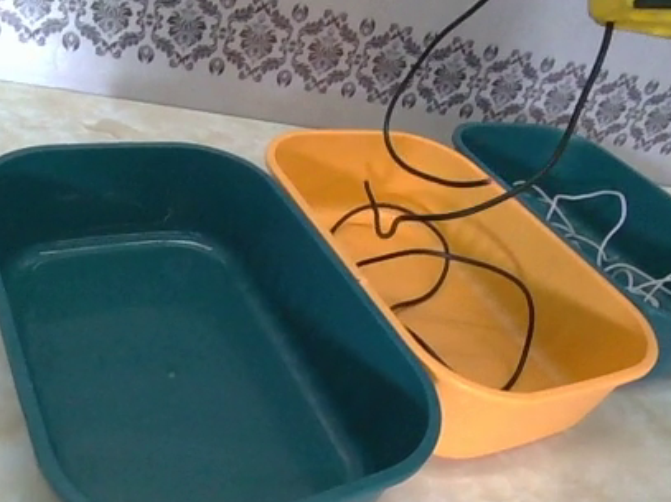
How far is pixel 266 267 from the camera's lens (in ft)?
1.25

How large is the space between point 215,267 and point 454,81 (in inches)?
12.98

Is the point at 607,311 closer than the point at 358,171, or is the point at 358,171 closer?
the point at 607,311

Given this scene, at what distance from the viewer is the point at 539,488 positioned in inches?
13.30

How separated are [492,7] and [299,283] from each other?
0.36 meters

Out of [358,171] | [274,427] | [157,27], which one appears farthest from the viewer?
[157,27]

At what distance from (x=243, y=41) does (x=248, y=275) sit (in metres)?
0.25

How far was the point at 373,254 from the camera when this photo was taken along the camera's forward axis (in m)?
0.47

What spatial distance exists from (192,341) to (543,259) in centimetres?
22.9

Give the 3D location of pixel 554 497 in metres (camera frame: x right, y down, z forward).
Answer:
(0.114, 0.128, 0.336)

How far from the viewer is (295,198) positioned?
14.61 inches

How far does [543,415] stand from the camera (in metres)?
0.32

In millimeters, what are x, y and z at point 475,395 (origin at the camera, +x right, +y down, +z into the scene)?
(61, 64, 286)

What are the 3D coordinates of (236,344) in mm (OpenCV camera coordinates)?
(-55, 52, 352)

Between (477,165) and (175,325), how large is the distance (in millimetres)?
251

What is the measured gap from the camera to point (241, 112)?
59.1 centimetres

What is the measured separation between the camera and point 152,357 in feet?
1.08

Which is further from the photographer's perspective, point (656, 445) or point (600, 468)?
point (656, 445)

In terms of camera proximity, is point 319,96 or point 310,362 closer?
point 310,362

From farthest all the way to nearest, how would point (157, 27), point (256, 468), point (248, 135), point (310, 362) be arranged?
point (248, 135) > point (157, 27) > point (310, 362) > point (256, 468)

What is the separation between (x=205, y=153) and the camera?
0.39 meters

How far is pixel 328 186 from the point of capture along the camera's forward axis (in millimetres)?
477

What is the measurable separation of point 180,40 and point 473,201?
0.898ft
